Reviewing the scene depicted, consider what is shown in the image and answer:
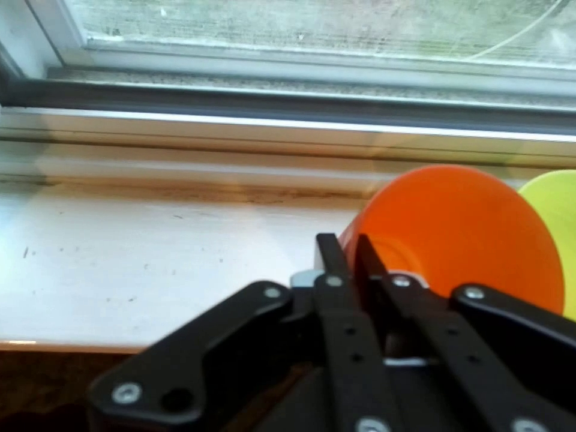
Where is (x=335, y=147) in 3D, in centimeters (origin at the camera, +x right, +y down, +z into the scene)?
(2.7, -4.0, 26.1)

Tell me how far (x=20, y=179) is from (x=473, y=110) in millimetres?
273

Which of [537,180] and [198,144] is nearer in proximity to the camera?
[537,180]

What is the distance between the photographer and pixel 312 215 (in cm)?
27.5

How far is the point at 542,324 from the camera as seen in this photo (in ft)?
0.363

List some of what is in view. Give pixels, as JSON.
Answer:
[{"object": "window ledge", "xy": [161, 258]}]

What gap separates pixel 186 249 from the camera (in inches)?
10.10

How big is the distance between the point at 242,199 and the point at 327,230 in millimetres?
56

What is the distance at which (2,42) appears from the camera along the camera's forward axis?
21.4 cm

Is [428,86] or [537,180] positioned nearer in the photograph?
[537,180]

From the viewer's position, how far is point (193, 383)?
3.44 inches

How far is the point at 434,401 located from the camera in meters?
0.087

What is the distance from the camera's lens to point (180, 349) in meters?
0.095

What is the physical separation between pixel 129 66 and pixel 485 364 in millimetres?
245

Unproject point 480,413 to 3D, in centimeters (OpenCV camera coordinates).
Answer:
(3.2, 3.3, 7.6)

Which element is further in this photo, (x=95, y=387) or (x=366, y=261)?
(x=366, y=261)

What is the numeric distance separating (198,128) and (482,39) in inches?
6.84

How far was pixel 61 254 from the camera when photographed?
0.246m
